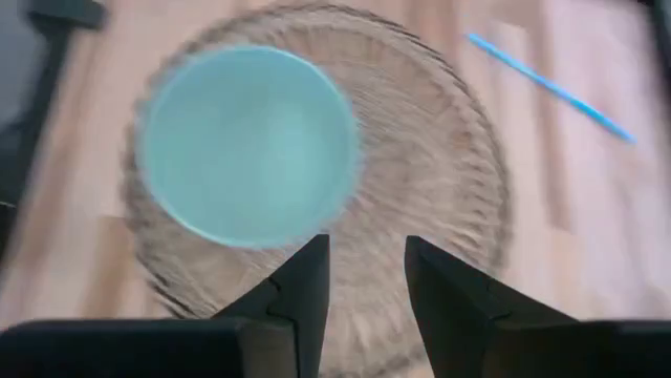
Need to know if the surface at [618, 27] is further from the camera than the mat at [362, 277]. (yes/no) yes
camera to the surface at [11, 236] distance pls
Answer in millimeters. 248mm
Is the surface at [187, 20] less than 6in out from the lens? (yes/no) no
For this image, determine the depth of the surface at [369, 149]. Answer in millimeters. 333mm
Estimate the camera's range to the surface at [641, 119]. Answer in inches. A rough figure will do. 18in
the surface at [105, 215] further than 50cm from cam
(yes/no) no
